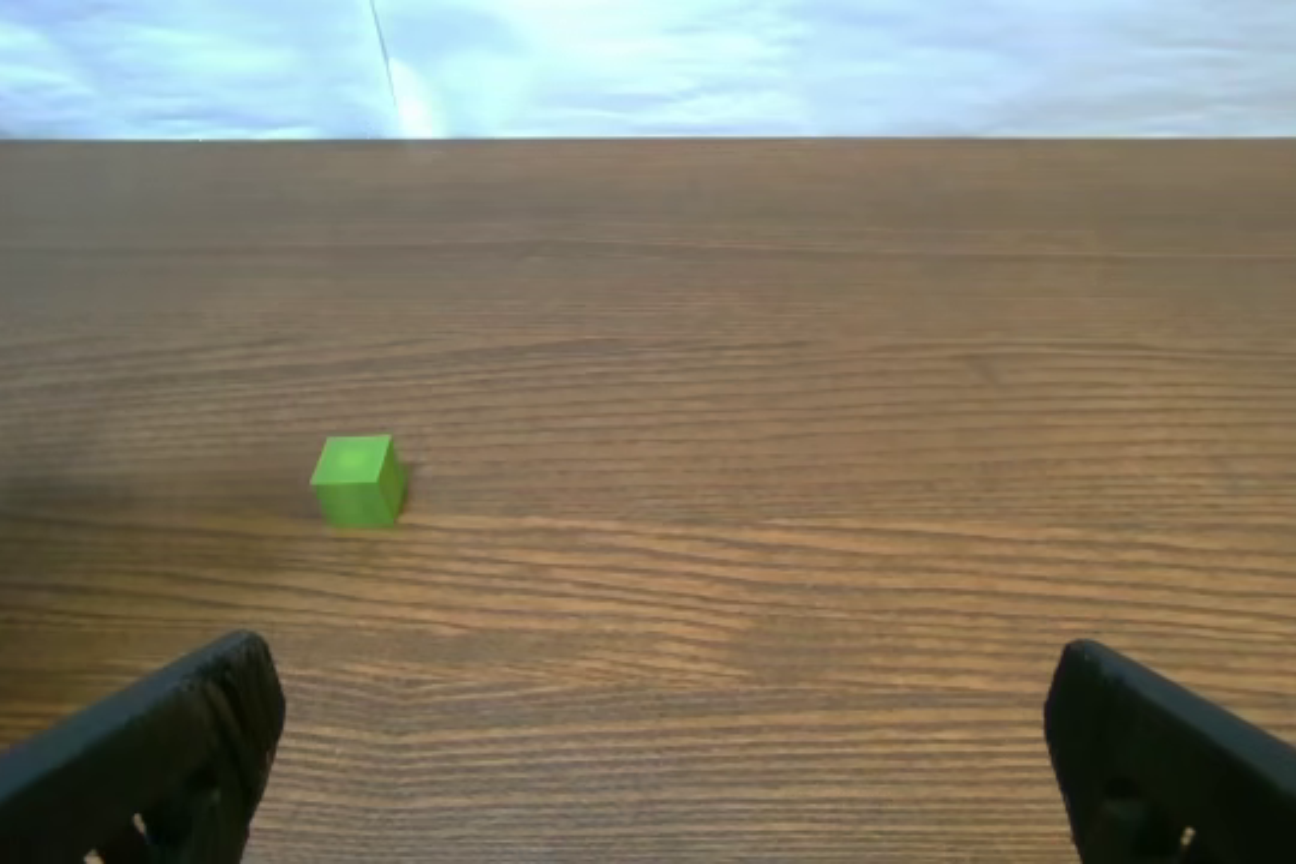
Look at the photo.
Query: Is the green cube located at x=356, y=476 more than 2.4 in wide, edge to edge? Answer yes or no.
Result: No
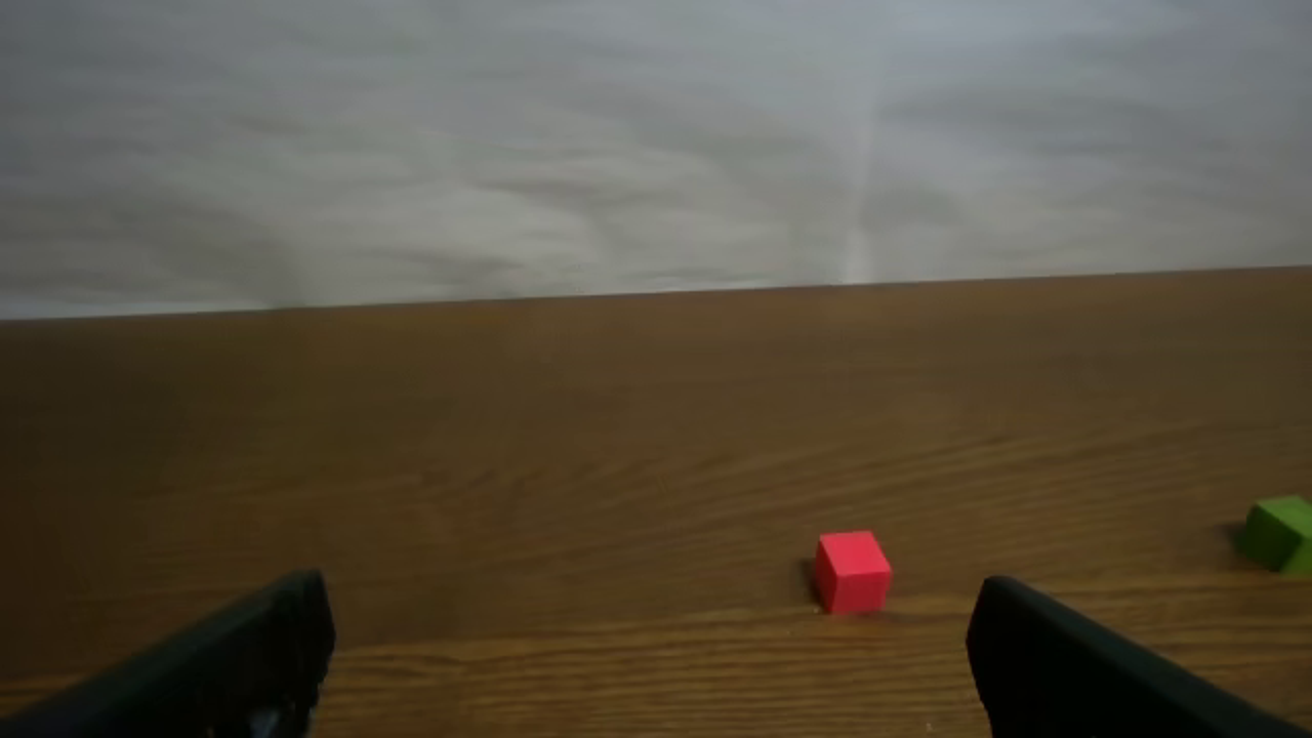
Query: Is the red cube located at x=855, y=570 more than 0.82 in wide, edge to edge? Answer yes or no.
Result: Yes
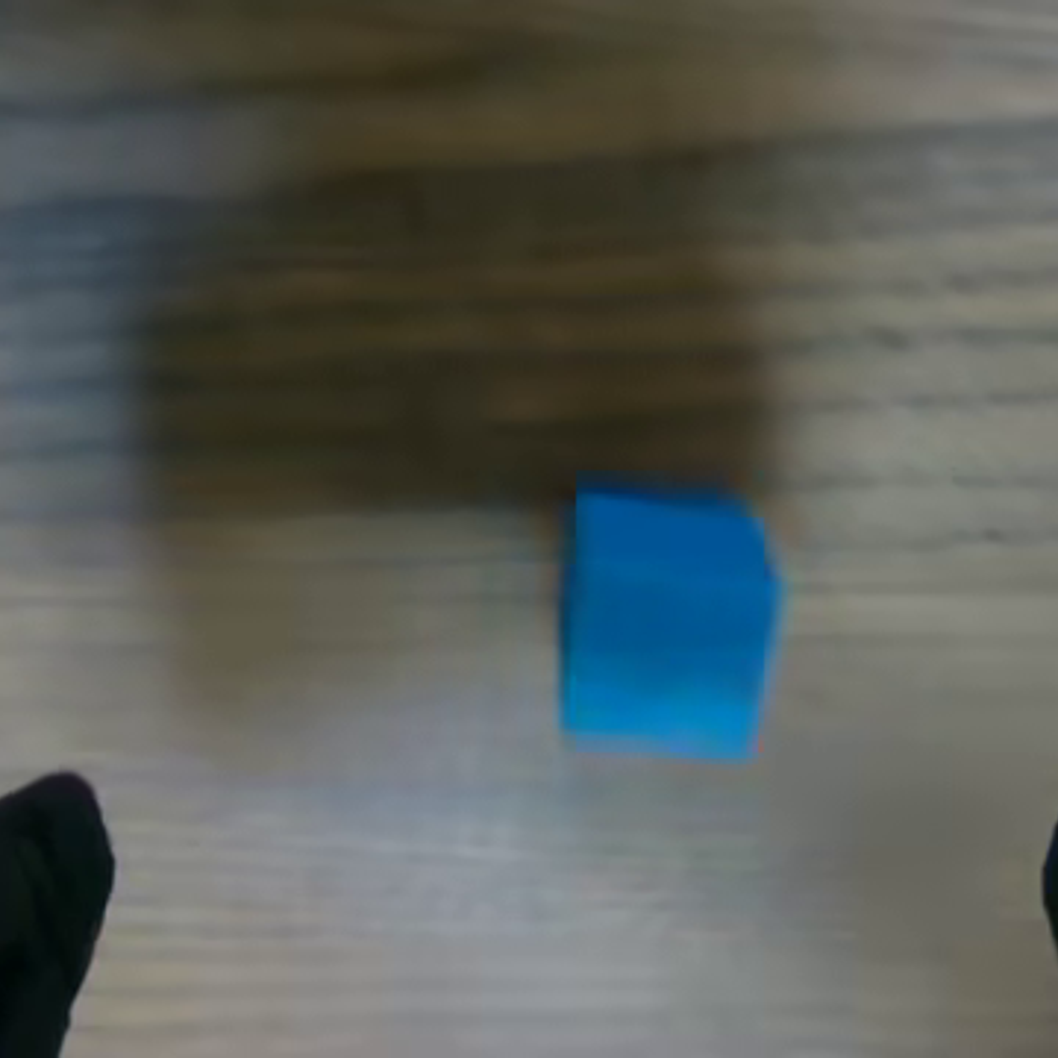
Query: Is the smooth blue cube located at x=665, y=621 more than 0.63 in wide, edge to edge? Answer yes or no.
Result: Yes
